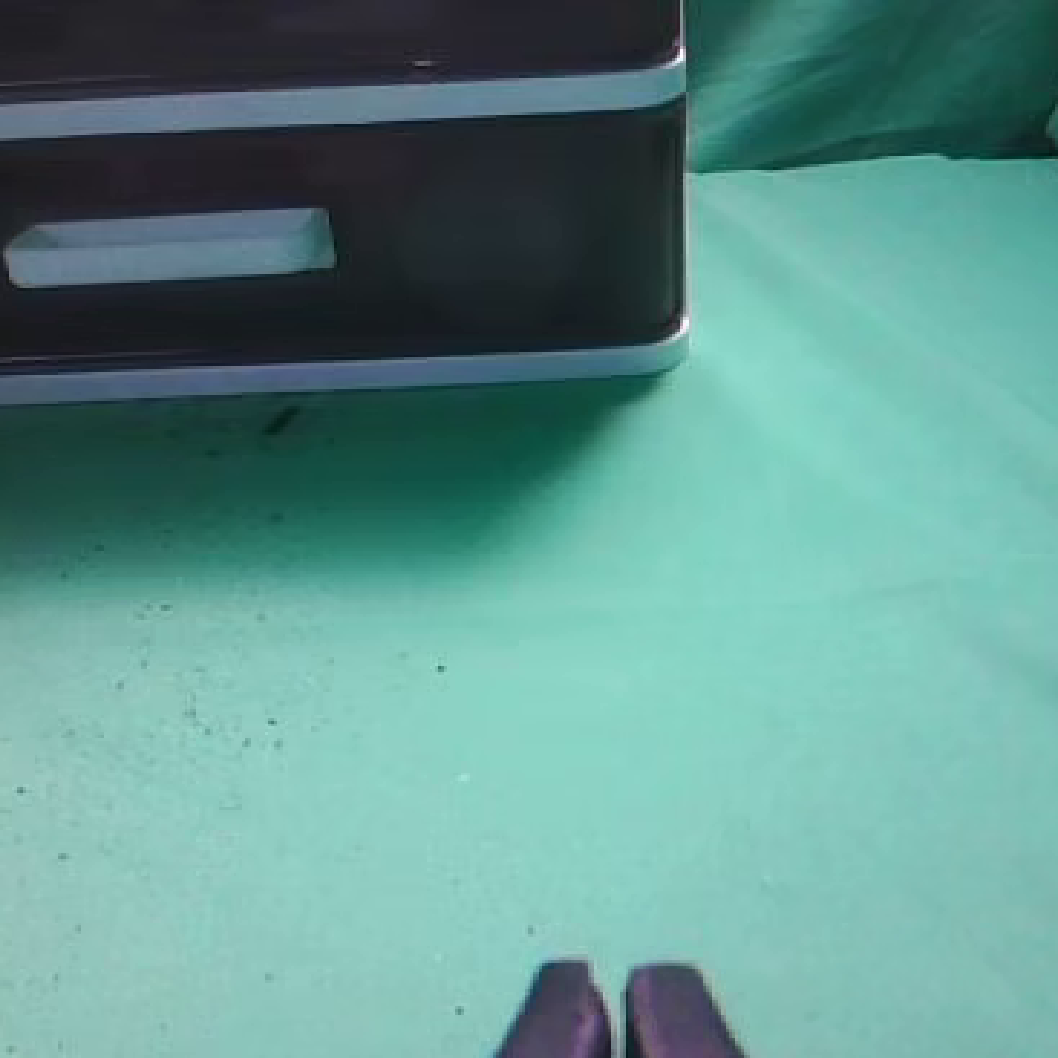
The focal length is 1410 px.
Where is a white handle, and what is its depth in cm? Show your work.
Position in the image: (229, 243)
Edge pixels: (4, 258), (332, 239)
Apparent size = sqrt((332 - 4)^2 + (258 - 239)^2) = 329 px
Real size ≈ 10.0 cm
Distance from the camera = focal length * real size / apparent size = 1410 * 10.0 / 329 = 42.9 cm
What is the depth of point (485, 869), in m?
0.312
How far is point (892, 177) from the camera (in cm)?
61.1
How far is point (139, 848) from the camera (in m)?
0.325
